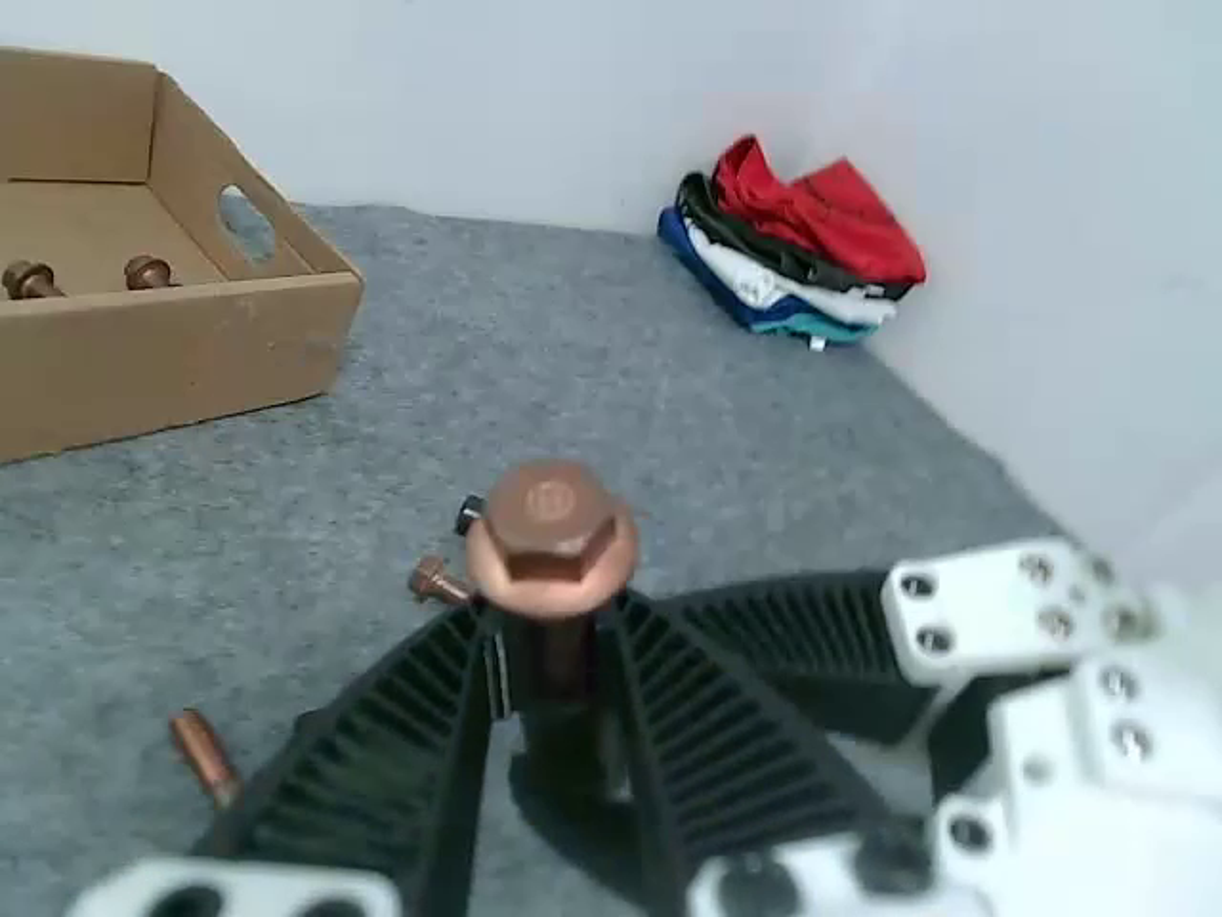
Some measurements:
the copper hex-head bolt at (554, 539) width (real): 2.0cm.
